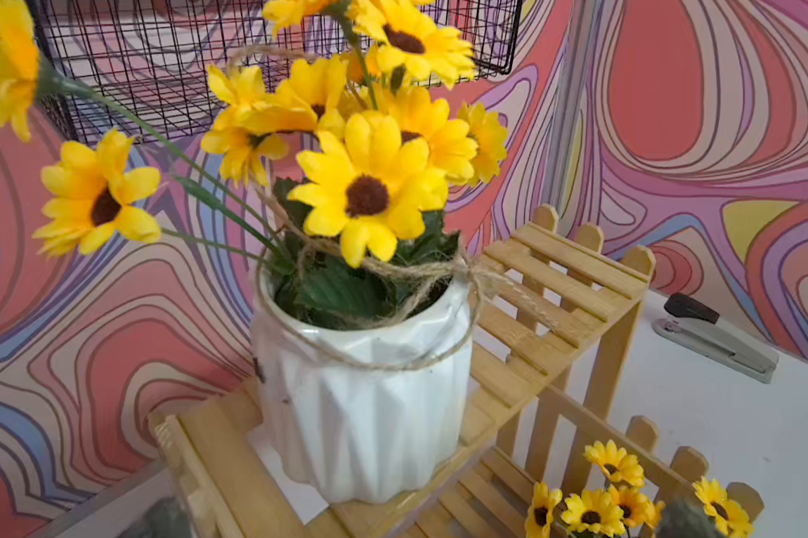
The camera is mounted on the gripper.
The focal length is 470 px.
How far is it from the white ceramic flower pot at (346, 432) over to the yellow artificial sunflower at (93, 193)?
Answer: ~10.3 cm.
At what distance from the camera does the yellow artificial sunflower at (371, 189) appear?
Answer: ~12.3 cm.
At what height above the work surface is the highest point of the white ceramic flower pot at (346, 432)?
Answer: ~36.1 cm.
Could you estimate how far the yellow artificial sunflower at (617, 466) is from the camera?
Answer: ~31.0 cm.
